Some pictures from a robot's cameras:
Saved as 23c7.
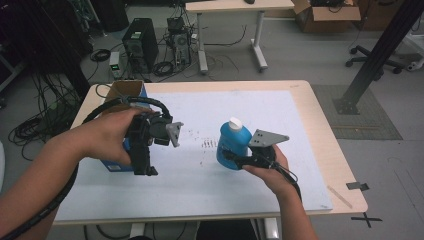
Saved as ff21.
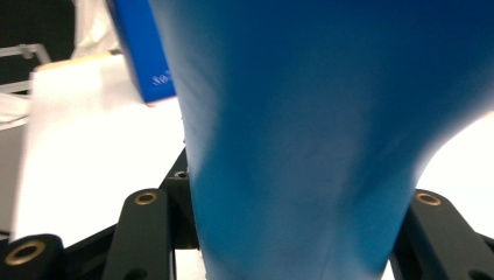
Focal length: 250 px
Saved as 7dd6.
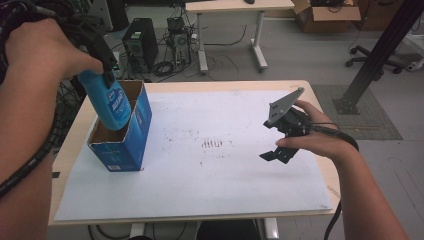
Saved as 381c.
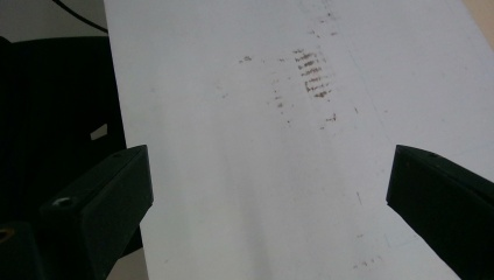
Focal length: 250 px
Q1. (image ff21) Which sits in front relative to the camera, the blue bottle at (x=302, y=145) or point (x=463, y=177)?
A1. Weighing the blue bottle at (x=302, y=145) against point (x=463, y=177) for camera distance, the nearer is the blue bottle at (x=302, y=145).

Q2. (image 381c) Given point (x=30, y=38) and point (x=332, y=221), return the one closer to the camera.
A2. Between point (x=30, y=38) and point (x=332, y=221), the one closer to the camera is point (x=332, y=221).

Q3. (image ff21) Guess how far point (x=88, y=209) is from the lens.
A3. Point (x=88, y=209) lies at roughly 218 mm from the camera.

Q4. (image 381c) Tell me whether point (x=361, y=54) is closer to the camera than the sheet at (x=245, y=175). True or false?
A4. false

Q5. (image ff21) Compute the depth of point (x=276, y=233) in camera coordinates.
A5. The camera is separated from point (x=276, y=233) by 60 mm.

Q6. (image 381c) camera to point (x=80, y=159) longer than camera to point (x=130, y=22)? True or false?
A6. true

